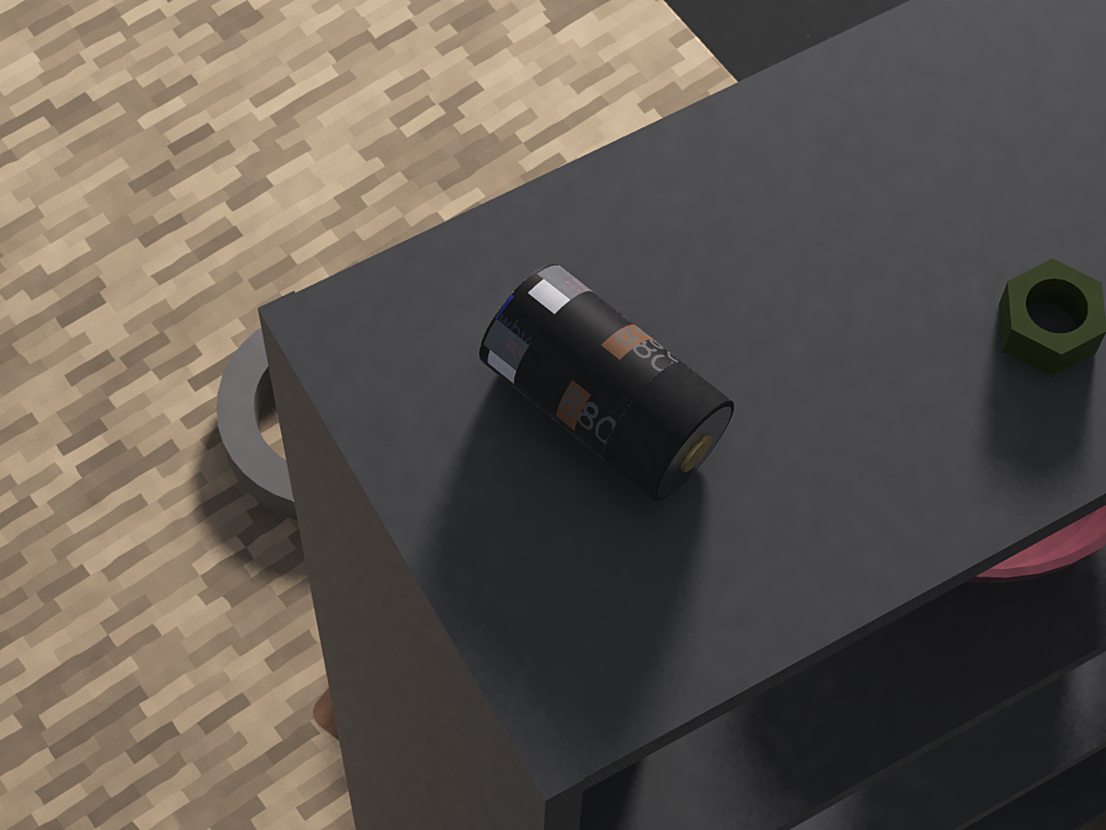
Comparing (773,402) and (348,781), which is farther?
(348,781)

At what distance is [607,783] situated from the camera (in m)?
0.784

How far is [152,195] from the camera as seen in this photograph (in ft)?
4.276

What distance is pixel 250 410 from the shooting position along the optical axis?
4.006 feet

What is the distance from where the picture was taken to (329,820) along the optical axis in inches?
45.38

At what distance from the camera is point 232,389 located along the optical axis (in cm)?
122.6

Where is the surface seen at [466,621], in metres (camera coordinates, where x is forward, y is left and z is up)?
(0.618, 0.022, -0.053)

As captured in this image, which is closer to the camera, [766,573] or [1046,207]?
[766,573]

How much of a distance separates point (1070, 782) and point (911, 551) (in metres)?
0.567

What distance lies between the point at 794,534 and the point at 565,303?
0.281ft

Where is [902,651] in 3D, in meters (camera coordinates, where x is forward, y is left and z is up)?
(0.807, -0.118, -0.079)

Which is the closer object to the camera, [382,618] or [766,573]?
[766,573]

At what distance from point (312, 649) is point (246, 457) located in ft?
0.338

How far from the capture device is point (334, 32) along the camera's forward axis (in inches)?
53.26

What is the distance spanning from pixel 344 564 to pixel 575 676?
0.142m

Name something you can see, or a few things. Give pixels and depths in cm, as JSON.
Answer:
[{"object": "battery", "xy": [605, 381], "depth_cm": 61.4}]

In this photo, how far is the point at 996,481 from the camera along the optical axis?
63.9 centimetres

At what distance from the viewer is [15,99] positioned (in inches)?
52.32
